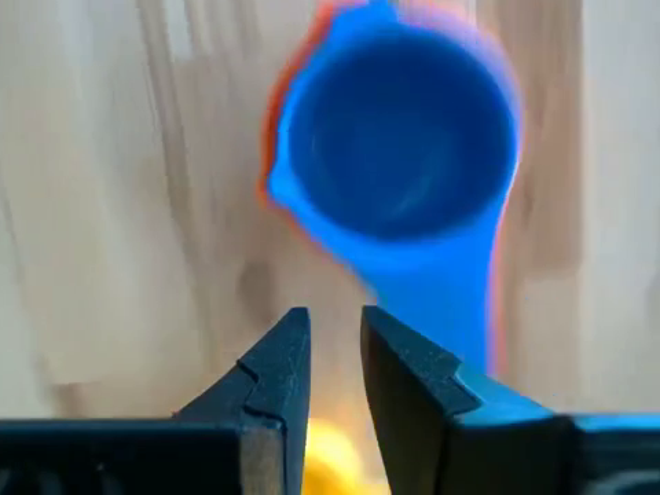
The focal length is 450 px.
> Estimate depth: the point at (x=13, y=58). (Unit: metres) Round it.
0.19 metres.
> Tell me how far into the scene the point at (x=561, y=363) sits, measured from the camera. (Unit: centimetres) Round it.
23 centimetres.
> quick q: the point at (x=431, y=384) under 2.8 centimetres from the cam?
No.
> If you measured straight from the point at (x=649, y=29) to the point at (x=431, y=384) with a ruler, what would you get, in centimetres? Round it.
21 centimetres.
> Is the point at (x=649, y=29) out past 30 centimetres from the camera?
No.
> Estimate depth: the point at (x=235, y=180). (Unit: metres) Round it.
0.20 metres.
